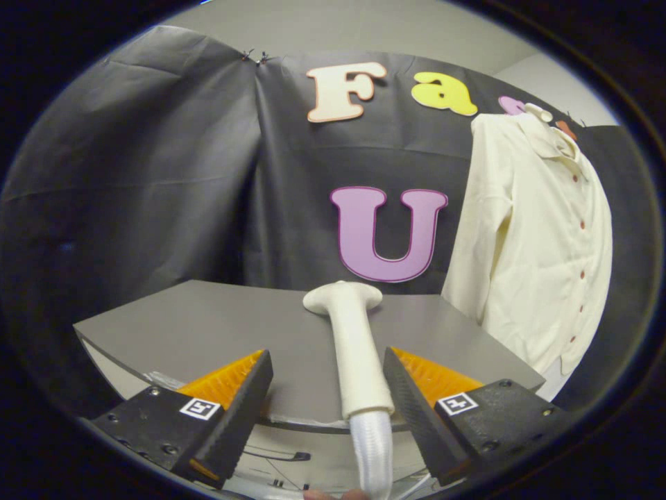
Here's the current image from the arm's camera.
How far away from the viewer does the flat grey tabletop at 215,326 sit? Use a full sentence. The estimated depth of the flat grey tabletop at 215,326 from the camera is 234 millimeters.
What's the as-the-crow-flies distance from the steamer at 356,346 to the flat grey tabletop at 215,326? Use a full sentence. The vector from the steamer at 356,346 to the flat grey tabletop at 215,326 has a length of 180 millimeters.
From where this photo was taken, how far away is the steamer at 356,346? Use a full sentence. The z-distance from the camera to the steamer at 356,346 is 156 millimeters.
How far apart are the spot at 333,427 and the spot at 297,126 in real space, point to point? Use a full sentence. As the crow flies, the spot at 333,427 to the spot at 297,126 is 729 millimeters.
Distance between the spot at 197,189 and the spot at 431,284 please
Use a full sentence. The straight-line distance between the spot at 197,189 and the spot at 431,284 is 672 millimeters.
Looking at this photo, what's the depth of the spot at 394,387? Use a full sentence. From the viewpoint of this photo, the spot at 394,387 is 107 millimeters away.
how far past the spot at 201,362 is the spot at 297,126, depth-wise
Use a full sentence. The depth gap between the spot at 201,362 and the farther spot at 297,126 is 417 millimeters.
